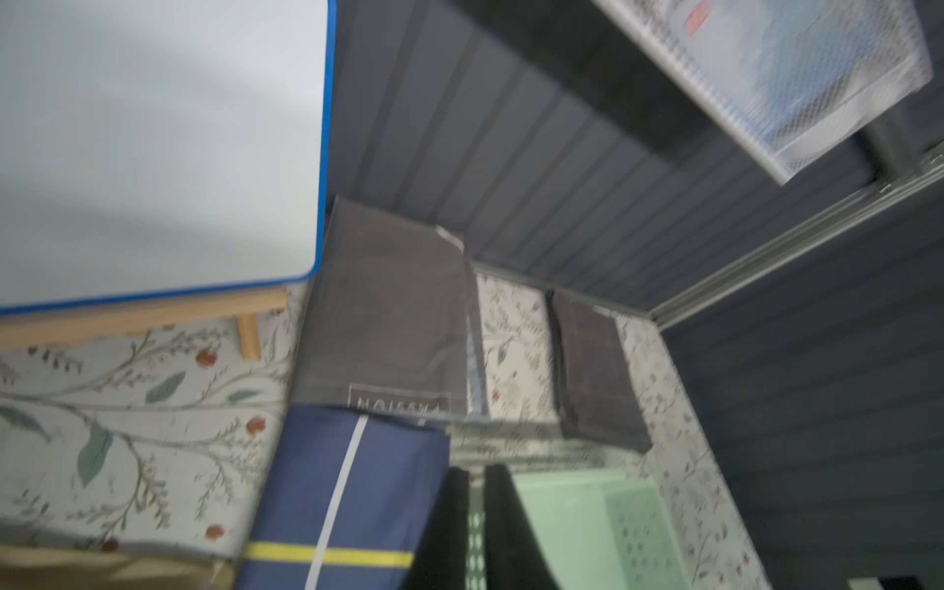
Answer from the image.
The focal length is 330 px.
Still short of the pale mint-green perforated plastic basket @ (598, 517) after the jaws advance 3.4 inches straight ahead?
[A] Yes
[B] No
[A]
sideways + vertical offset from gripper axis to the pale mint-green perforated plastic basket
[A] 7 inches left, 14 inches up
[B] 7 inches left, 14 inches down
[C] 7 inches right, 14 inches up
[D] 7 inches right, 14 inches down
[D]
